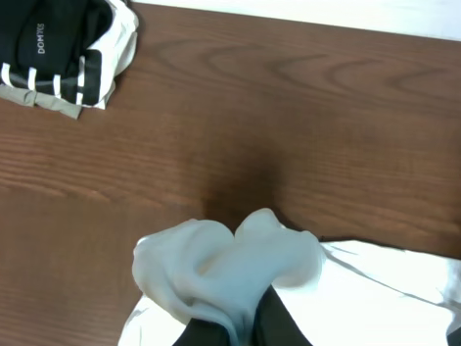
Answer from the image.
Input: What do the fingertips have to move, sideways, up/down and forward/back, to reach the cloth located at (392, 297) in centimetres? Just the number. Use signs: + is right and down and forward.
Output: (18.3, 22.8, 21.0)
